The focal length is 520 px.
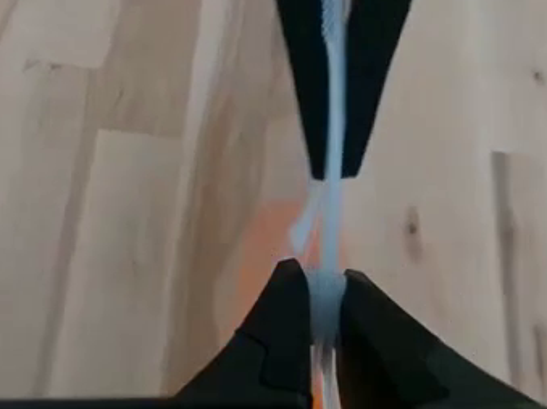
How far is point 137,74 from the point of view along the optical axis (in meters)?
0.267

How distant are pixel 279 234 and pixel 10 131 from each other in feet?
0.453

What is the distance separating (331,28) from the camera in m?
0.090

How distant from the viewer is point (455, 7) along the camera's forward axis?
1.028 ft

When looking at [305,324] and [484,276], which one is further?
[484,276]

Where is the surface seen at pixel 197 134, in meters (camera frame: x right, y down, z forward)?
(-0.038, -0.035, 0.264)

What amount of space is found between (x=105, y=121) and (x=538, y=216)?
0.770 feet

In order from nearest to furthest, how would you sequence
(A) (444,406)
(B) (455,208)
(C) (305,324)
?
1. (A) (444,406)
2. (C) (305,324)
3. (B) (455,208)

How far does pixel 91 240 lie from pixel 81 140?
0.164 feet

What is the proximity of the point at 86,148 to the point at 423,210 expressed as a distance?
173mm

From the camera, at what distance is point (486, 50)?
309 mm

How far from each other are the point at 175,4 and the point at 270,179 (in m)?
0.110

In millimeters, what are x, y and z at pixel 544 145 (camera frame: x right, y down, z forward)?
(156, -34, 299)

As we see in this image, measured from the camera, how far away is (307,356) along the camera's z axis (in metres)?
0.069

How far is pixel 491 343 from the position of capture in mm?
261

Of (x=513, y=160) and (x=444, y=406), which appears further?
(x=513, y=160)

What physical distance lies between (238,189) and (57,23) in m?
0.127

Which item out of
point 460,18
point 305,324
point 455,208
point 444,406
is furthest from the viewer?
point 460,18

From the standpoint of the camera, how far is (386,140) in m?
0.282

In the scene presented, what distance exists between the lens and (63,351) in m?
0.227

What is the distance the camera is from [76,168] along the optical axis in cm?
24.9

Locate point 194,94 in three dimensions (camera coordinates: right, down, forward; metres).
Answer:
(-0.041, -0.057, 0.269)

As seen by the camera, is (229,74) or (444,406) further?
(229,74)
